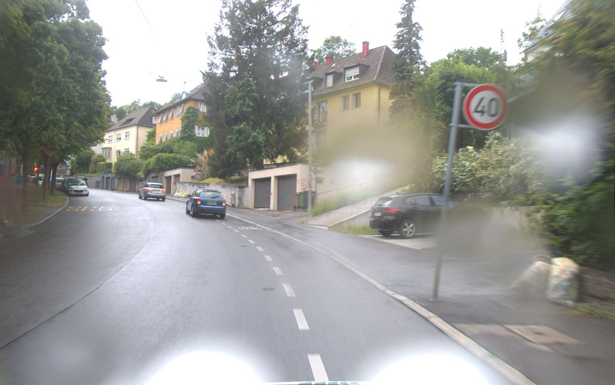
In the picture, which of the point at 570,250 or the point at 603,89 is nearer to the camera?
the point at 603,89

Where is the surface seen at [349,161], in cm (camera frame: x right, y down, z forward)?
(286, -209, 4038)

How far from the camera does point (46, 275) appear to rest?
9.25 metres

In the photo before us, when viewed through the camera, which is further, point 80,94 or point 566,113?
point 80,94

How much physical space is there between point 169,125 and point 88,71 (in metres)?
62.6

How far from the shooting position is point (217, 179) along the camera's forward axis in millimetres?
54149

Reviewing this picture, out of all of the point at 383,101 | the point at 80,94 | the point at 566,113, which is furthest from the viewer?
the point at 383,101

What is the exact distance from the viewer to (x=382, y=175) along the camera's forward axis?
30.7 metres

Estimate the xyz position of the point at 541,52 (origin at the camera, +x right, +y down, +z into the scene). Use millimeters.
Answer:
(3448, -1966, 7781)

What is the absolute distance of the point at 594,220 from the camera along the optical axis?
683 cm

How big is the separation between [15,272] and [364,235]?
11.3m

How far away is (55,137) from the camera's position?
89.0 ft

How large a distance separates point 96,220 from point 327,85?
112ft

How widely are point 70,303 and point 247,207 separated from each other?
31.7 meters

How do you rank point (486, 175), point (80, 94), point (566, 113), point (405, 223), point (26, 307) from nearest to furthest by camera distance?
point (26, 307) < point (566, 113) < point (405, 223) < point (486, 175) < point (80, 94)

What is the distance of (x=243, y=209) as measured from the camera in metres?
36.3

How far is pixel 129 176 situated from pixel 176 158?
47.0 feet

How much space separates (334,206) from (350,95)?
24.2 meters

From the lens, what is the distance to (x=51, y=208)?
98.1ft

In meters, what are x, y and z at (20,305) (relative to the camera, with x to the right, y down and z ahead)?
(-3.96, 1.50, 6.99)

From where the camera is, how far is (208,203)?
85.4 feet

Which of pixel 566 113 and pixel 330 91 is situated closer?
pixel 566 113

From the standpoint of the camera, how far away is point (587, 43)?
6.80m
